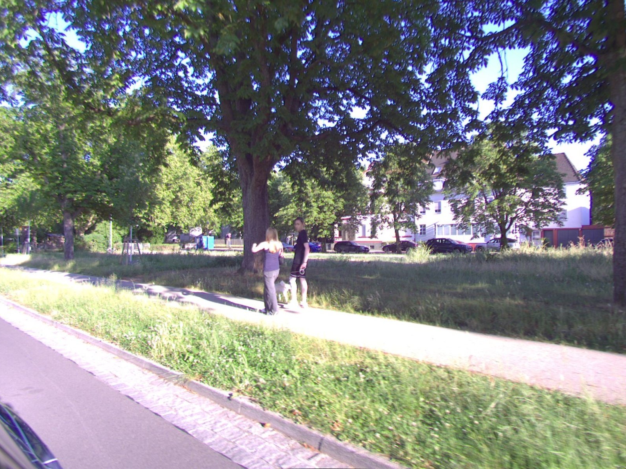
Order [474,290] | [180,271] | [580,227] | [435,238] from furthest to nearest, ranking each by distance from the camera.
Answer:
1. [435,238]
2. [580,227]
3. [180,271]
4. [474,290]

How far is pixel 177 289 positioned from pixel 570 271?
463 inches

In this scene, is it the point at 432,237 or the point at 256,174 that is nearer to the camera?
the point at 256,174

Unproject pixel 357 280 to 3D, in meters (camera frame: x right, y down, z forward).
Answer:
(1.26, 1.26, 10.87)

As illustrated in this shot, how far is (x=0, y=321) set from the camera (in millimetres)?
8581

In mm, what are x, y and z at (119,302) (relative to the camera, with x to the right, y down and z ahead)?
(-4751, 1622, 9793)

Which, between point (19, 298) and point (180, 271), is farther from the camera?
point (180, 271)

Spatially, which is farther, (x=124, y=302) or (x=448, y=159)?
(x=448, y=159)

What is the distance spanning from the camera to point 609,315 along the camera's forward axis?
5.73 m

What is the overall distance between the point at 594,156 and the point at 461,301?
972 inches

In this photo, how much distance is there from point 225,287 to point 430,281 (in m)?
5.78

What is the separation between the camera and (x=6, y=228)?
160ft

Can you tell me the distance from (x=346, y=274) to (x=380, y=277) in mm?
1606

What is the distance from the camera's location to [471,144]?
9.42 metres

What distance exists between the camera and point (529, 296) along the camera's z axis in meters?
7.34

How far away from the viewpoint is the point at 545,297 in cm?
747

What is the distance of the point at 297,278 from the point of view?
25.6ft

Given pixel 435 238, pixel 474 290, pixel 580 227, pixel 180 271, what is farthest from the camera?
pixel 435 238

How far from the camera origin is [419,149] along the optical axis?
10.2 meters

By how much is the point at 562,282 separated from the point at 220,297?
9131 millimetres

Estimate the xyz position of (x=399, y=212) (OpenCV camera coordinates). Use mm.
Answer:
(9161, -2309, 40685)

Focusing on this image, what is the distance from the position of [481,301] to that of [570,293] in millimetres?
1854

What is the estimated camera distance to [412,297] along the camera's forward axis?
7.89 metres
